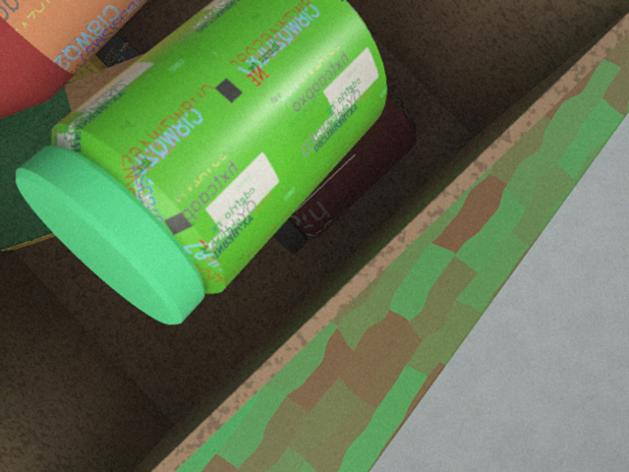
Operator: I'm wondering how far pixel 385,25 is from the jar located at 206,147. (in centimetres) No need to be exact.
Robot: 25 cm or so.
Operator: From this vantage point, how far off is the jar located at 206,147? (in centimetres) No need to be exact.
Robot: 18 cm or so.
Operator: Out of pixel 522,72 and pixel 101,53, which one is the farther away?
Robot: That's pixel 101,53.
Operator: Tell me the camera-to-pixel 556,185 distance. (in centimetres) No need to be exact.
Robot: Its depth is about 41 cm.
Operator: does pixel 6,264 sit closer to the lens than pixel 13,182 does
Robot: Nope.
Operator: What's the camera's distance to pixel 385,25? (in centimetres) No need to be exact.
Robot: The depth is 39 cm.
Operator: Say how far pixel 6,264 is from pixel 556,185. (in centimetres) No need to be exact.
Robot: It's about 38 cm.
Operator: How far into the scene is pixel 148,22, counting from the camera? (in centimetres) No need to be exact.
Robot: 42 cm or so.
